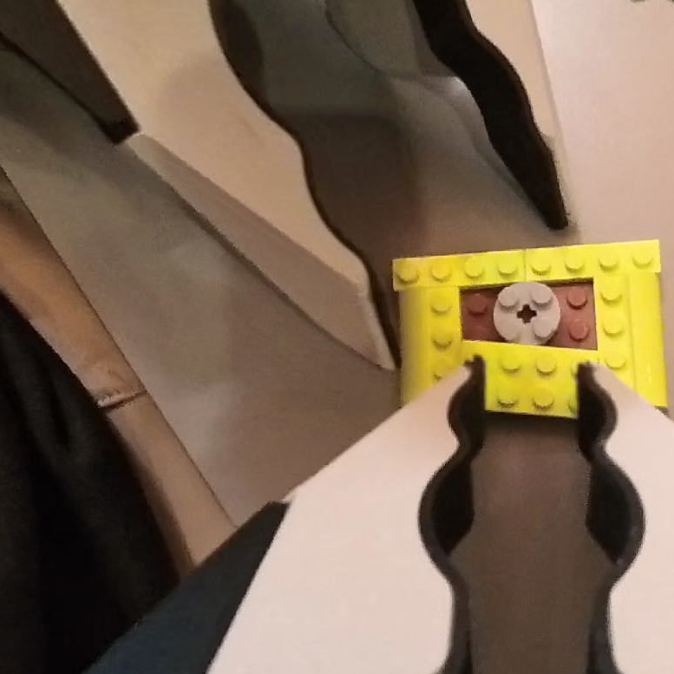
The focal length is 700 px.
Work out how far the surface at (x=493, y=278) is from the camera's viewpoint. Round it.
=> 17 cm
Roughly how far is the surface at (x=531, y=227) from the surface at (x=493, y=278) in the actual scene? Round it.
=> 2 cm
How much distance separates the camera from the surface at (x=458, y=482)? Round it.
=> 10 cm
